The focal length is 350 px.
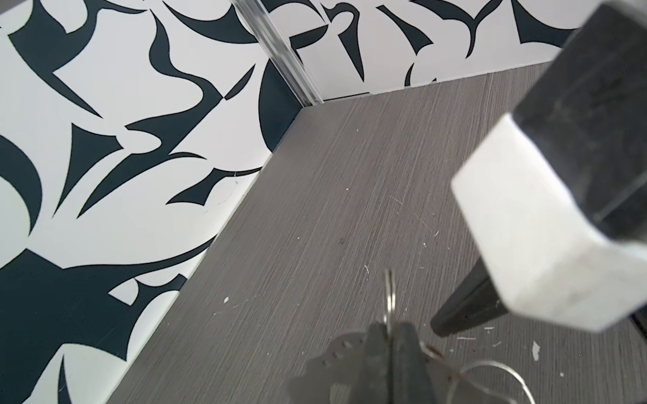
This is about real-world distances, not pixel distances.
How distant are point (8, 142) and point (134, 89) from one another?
156 mm

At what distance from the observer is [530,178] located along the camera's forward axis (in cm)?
5.5

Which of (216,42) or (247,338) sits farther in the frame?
(216,42)

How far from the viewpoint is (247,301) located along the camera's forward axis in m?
0.500

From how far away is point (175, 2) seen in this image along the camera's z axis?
614mm

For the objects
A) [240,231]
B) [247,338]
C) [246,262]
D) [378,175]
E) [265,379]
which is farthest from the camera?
[240,231]

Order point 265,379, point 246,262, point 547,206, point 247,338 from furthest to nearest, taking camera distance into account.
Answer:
point 246,262 > point 247,338 > point 265,379 > point 547,206

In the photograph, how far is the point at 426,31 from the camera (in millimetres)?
589

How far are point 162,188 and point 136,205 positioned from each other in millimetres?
44

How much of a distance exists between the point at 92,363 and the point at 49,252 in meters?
0.148

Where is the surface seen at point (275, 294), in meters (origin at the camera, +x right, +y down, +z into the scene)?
(-0.054, 0.105, 0.480)

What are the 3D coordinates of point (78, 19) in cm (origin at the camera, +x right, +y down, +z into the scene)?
(-33.1, -23.8, 51.9)

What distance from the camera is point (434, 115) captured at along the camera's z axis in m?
0.526

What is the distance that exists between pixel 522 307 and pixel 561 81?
3.7 cm

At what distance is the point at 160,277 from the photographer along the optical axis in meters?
0.611

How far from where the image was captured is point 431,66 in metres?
0.642

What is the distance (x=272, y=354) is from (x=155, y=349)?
0.669ft

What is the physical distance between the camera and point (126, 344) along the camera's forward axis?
0.578 m

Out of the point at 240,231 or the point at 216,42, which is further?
the point at 216,42

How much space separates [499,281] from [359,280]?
1.197 ft

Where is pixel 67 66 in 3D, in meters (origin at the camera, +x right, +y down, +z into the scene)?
(-0.335, -0.173, 0.515)

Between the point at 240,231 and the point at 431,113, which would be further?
the point at 240,231

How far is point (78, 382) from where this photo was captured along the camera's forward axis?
53.7 centimetres
